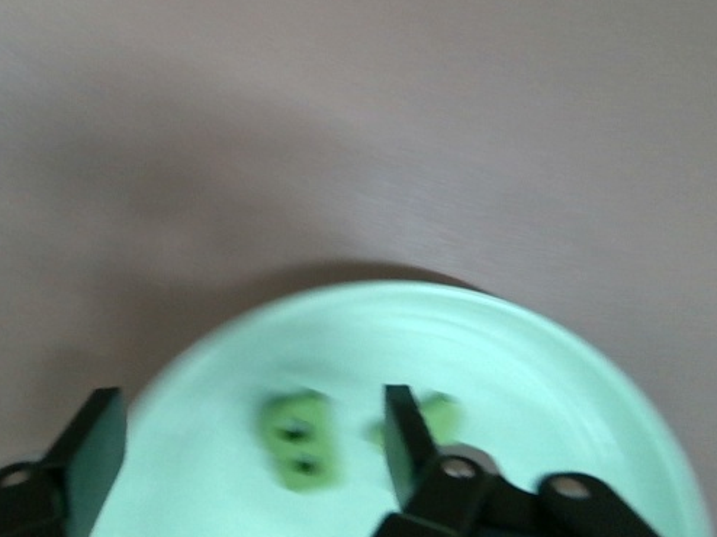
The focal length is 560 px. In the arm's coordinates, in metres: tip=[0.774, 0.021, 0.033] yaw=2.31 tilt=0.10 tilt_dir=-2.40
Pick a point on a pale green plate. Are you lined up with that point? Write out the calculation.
Pale green plate: at (549, 408)
Spot straight below the gripper: (256, 381)
Offset right in the picture ≈ 0.098 m
Offset up in the picture ≈ -0.011 m
Picture right, in the arm's axes = (cos(yaw), sin(yaw)) = (cos(2.31), sin(2.31)) = (-0.674, 0.739)
Picture up, in the arm's axes = (-sin(yaw), cos(yaw)) = (-0.739, -0.674)
Move = offset right * picture right + offset up * picture up = 0.098 * (-0.674, 0.739) + (-0.011) * (-0.739, -0.674) = (-0.058, 0.080) m
Target = tip + move = (0.774, 0.021) + (-0.058, 0.080) = (0.716, 0.101) m
Distance to move = sqrt((-0.058)^2 + 0.080^2) = 0.099 m
Lined up (within 0.02 m)? 0.099 >= 0.02, so no
